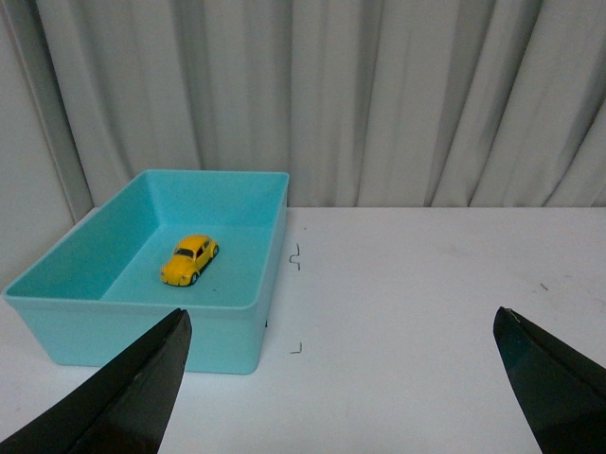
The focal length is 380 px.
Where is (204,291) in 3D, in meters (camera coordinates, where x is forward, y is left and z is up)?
(0.500, 0.129, -0.079)

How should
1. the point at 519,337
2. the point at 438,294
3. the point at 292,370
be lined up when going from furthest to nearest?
the point at 438,294 → the point at 292,370 → the point at 519,337

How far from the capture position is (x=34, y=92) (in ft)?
1.764

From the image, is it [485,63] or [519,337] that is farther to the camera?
[485,63]

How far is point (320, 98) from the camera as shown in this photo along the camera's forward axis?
0.560 metres

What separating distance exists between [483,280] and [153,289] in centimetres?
45.8

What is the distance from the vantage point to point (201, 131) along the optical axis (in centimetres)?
59.7

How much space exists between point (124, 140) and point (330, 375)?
0.479 meters

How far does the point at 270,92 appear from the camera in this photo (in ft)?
1.851

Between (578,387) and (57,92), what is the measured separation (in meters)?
0.700

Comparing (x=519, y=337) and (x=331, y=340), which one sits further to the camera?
(x=331, y=340)

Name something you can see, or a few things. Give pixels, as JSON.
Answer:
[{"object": "bin", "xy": [269, 227]}]

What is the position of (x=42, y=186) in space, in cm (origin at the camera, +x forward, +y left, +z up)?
(57.1, 39.7, 7.0)

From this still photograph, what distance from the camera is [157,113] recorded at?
0.569 metres

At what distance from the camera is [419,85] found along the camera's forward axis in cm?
55.2

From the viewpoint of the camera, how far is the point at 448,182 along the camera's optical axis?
64.9 centimetres

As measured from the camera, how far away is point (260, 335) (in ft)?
1.280

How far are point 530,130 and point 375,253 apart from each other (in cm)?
31.4
